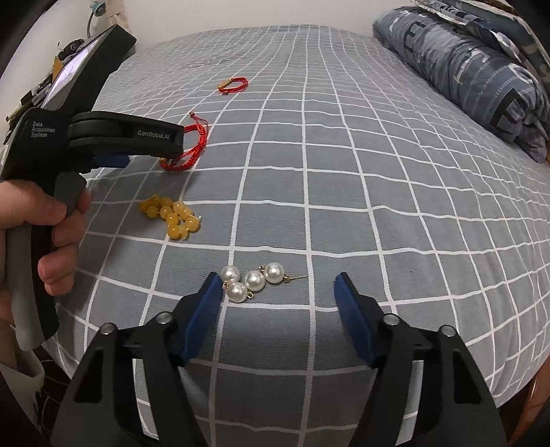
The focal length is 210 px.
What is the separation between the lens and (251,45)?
1.955 feet

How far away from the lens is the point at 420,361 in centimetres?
7.8

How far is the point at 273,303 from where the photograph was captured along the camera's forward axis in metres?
0.108

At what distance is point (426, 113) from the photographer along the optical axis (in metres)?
0.263

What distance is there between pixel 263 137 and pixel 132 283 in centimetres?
17.0

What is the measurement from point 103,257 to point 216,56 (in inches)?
27.82

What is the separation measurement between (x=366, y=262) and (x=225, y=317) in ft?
0.296

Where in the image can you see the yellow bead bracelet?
(170,215)

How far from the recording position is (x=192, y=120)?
22.0 cm

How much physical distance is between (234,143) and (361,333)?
185mm

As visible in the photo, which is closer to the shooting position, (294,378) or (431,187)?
(294,378)

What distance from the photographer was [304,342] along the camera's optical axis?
3.75 inches

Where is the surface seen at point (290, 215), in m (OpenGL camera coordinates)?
(0.007, 0.006, -0.146)

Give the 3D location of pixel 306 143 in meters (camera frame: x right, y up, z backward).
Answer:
(0.024, 0.076, -0.191)

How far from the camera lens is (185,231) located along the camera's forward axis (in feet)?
0.436

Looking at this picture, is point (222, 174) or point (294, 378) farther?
point (222, 174)

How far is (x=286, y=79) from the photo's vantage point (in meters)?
0.323

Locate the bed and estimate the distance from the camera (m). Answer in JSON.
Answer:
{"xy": [378, 171], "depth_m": 0.173}

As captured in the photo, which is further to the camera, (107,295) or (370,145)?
(370,145)
